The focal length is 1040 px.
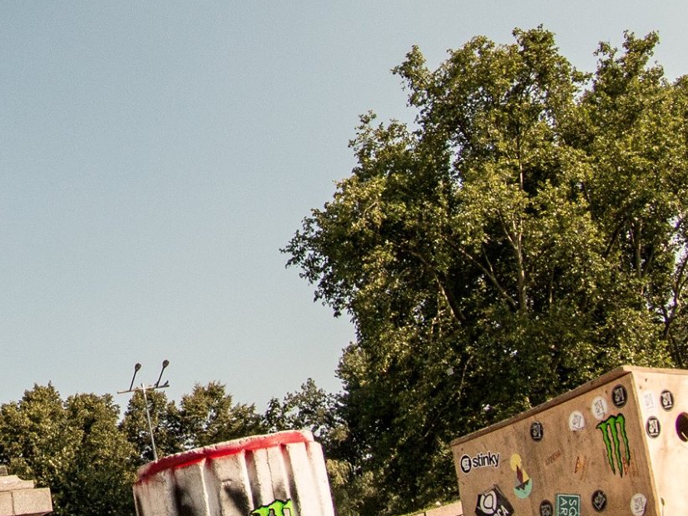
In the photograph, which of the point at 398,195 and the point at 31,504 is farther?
the point at 398,195

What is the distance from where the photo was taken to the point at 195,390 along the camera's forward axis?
65.2 m

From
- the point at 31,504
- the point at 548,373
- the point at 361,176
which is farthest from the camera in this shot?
the point at 361,176

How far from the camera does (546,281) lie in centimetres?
3049

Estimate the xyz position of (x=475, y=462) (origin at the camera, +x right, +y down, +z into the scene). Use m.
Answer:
(0.55, 0.89, 4.66)

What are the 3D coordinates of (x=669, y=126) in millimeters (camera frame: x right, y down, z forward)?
(8993, -3724, 30795)

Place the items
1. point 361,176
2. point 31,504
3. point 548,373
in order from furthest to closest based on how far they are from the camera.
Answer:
point 361,176 > point 548,373 > point 31,504

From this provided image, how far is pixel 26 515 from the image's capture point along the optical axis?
9.79 metres

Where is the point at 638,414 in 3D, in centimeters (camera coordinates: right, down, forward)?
(93, 50, 352)

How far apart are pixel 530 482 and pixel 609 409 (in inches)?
25.4

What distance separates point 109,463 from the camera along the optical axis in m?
21.7

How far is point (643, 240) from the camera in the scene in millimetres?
30573

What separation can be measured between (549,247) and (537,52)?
6.87 metres

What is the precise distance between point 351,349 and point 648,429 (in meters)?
30.7

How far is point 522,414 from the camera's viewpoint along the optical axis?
442 centimetres

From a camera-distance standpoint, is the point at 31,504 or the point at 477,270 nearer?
the point at 31,504

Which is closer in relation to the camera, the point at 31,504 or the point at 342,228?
the point at 31,504

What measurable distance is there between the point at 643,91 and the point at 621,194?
14.7ft

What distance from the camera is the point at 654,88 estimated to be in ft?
111

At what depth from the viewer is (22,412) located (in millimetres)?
52552

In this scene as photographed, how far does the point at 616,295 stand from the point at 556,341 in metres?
2.38

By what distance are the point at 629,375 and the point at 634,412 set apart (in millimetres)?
122

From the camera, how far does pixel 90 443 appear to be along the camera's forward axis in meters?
55.6
